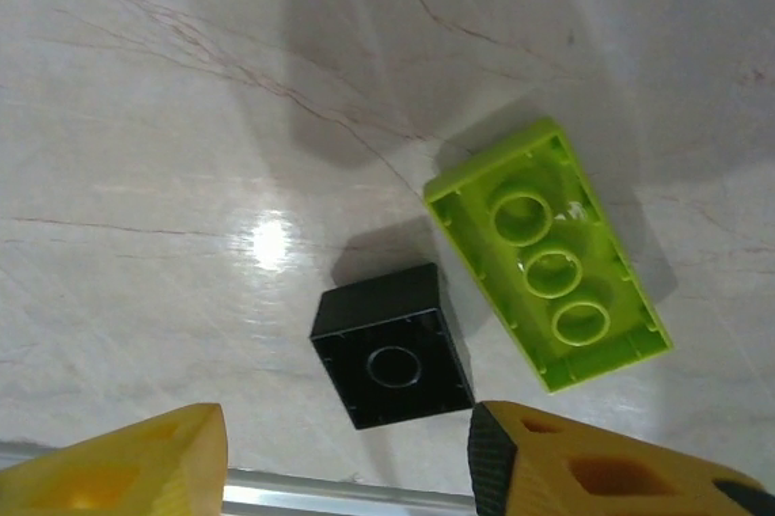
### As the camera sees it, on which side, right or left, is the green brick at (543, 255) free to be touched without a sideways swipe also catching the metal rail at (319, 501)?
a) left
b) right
b) right

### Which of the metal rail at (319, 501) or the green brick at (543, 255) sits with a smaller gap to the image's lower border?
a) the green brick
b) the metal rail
b) the metal rail

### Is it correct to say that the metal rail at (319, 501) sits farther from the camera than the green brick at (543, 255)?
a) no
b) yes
b) yes

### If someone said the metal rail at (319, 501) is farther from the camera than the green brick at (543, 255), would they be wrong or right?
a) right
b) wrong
a) right

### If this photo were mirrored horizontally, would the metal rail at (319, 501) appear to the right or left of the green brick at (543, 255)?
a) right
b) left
a) right

